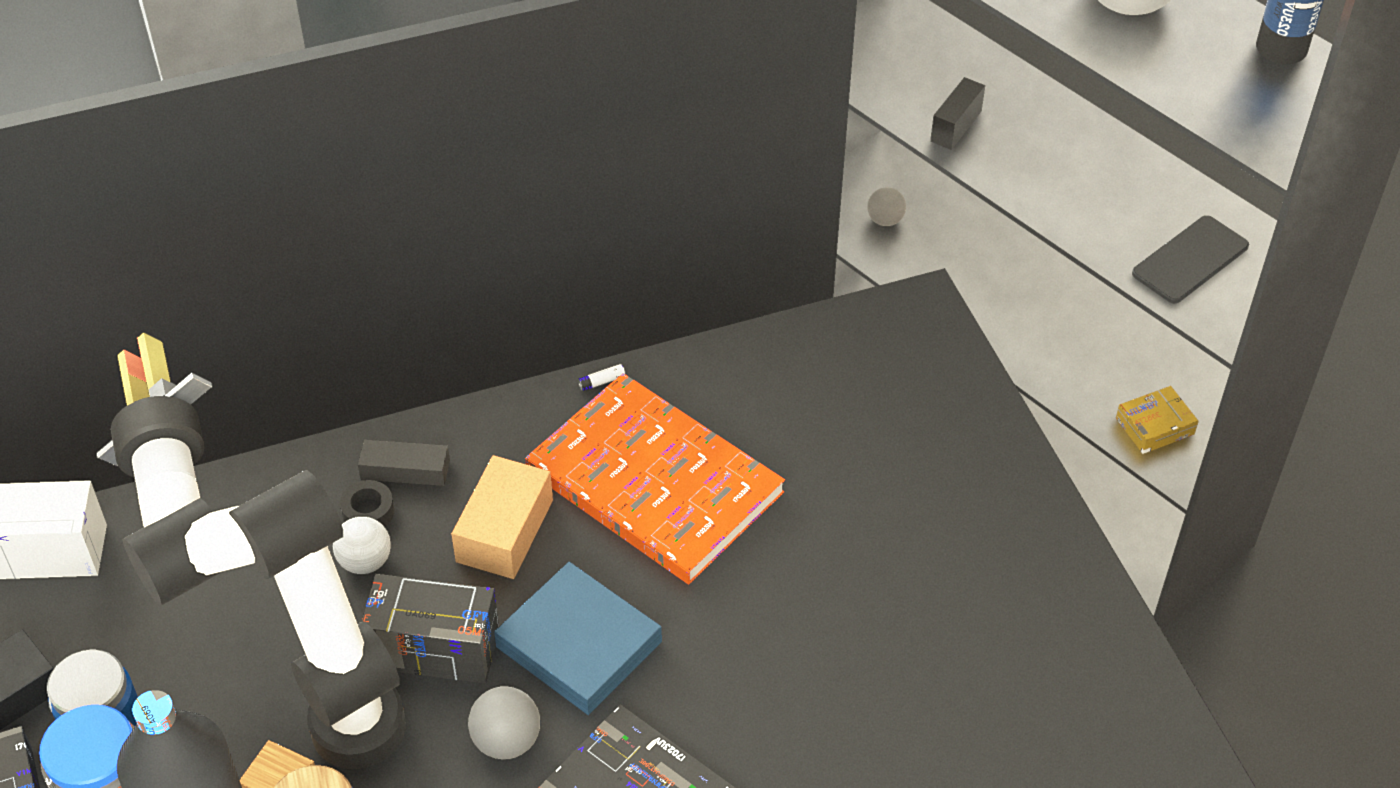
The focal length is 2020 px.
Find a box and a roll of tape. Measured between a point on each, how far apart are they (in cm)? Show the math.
Box: at (502, 517), depth ≈ 201.0 cm
Roll of tape: at (368, 493), depth ≈ 207.8 cm
Difference in the image plane ≈ 14.6 cm
Depth difference = 207.8 - 201.0 = 6.8 cm
Distance = √(difference in the image plane² + depth difference²) = √(14.6² + 6.8²) = 16.1 cm
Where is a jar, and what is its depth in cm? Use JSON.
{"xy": [84, 748], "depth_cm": 173.8}
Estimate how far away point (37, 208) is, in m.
2.193
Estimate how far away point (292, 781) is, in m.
1.720
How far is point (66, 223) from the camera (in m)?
2.222
